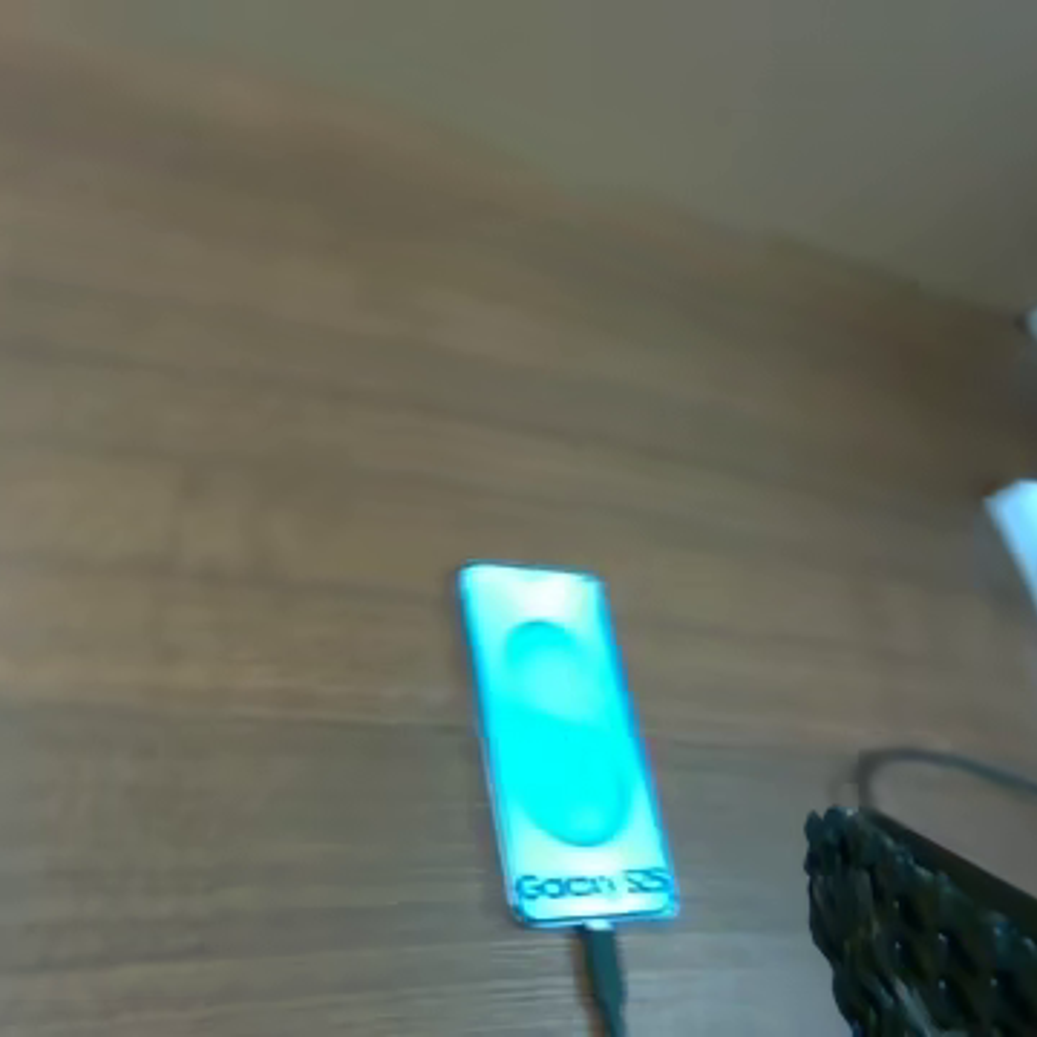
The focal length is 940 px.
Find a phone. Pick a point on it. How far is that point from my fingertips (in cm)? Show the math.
Where the fingertips would meet: pixel (389, 851), depth ~ 9.5 cm
Phone: pixel (586, 862), depth ~ 34.7 cm
Forward = object depth - fingertip depth = 34.7 - 9.5 = 25.2 cm
Right of the fingertips ~ 7.1 cm
Down from the fingertips ~ 9.3 cm
Straight-line distance = sqrt(forward**2 + right**2 + down**2) = sqrt(25.2**2 + 7.1**2 + 9.3**2) = 27.8 cm
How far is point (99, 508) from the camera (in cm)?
35.5
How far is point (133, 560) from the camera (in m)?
0.349
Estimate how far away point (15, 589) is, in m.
0.325
